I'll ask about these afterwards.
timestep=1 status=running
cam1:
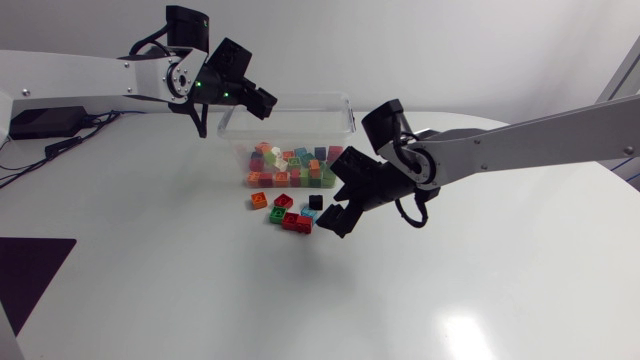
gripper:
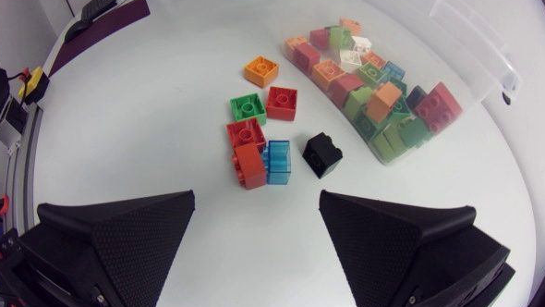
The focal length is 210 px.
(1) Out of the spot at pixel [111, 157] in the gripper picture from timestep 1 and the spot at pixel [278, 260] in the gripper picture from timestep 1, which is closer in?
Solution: spot at pixel [278, 260] in the gripper picture from timestep 1
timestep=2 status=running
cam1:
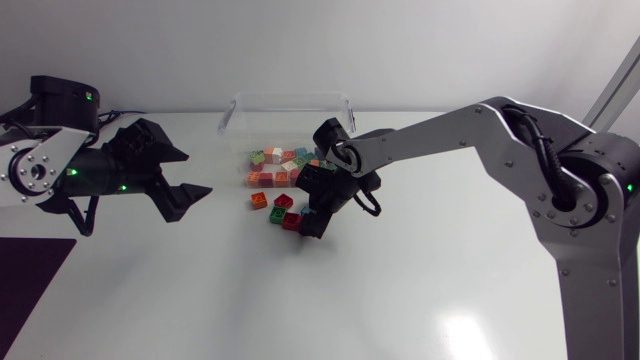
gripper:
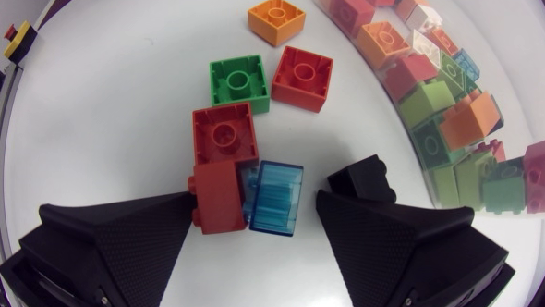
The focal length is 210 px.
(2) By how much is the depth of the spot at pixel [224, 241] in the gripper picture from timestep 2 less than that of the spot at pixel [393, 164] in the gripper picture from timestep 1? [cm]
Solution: 9.8
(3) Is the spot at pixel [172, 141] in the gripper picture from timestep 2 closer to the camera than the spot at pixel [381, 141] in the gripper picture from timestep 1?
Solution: Yes
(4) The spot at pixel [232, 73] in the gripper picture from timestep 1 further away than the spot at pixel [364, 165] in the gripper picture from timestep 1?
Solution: Yes
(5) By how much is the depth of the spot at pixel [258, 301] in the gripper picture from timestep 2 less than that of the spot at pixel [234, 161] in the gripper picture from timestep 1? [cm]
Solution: 8.1
